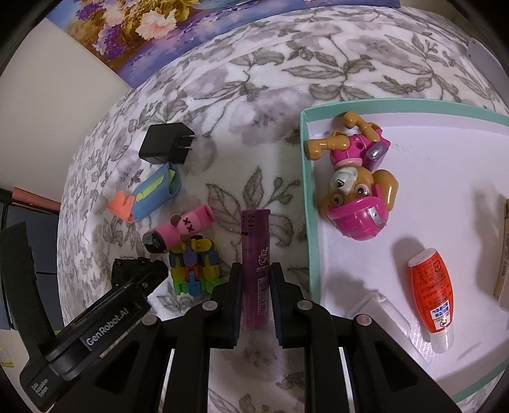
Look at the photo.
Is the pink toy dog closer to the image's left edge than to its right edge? No.
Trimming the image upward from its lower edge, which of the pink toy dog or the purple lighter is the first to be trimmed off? The purple lighter.
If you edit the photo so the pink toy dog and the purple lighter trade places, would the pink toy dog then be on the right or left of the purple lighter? Left.
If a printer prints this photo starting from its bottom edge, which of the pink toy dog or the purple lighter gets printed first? The purple lighter.
